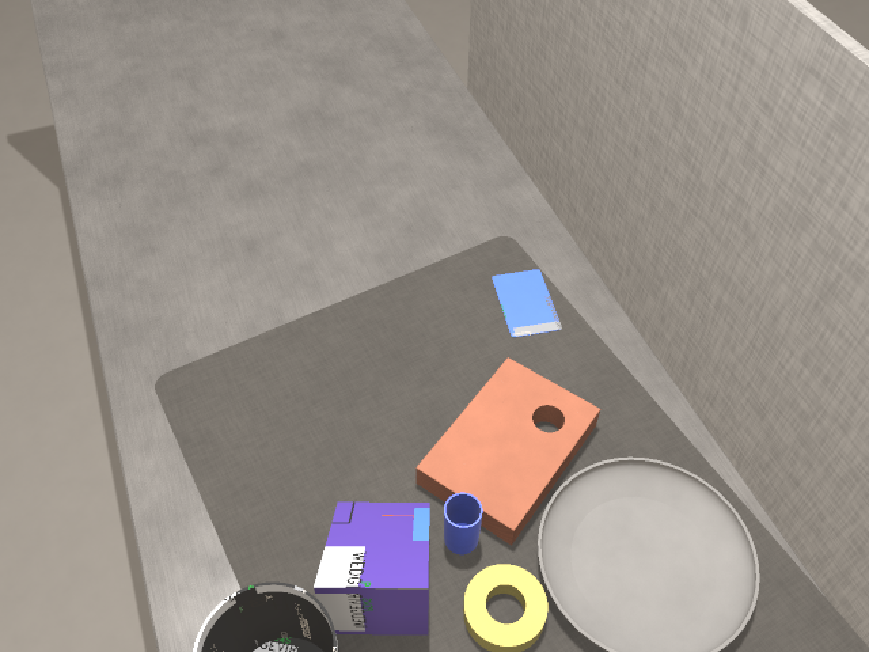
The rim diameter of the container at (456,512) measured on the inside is 2.8 centimetres.
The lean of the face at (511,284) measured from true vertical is 90°.
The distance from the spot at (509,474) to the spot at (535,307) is 21.8 centimetres.
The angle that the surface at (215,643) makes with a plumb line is 1°.
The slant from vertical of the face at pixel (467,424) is 90°.
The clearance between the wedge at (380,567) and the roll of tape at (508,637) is 2.8 centimetres.
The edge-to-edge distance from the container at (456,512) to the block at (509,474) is 0.4 centimetres.
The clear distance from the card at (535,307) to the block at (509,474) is 4.7 centimetres.
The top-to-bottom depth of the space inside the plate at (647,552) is 1.8 centimetres.
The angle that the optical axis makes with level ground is 51°.
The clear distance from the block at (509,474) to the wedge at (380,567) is 0.8 centimetres.
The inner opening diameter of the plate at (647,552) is 17.5 centimetres.
